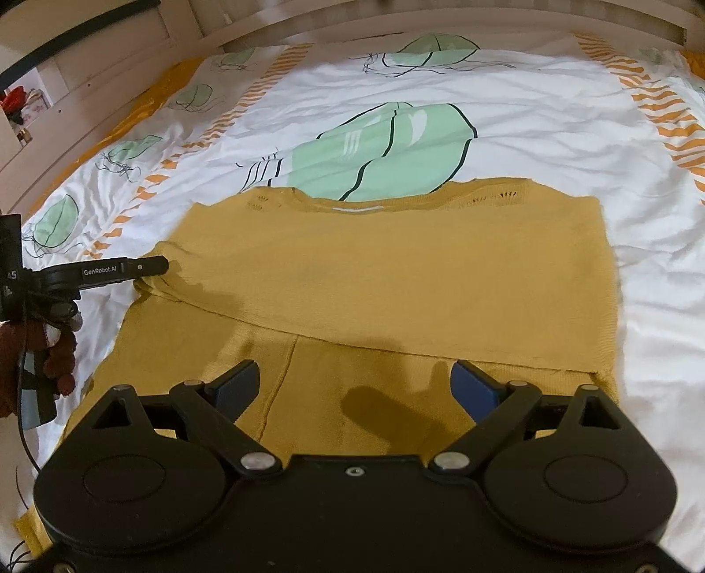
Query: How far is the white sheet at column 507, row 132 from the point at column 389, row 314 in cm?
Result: 25.0 cm
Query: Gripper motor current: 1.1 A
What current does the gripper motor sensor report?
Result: 1.1 A
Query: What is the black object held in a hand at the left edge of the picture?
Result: It is a hand-held gripper device with a label on its arm.
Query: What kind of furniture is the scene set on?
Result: A bed
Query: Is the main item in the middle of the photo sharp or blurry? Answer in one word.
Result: Sharp
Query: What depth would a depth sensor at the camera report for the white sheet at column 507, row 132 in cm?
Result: 29.4 cm
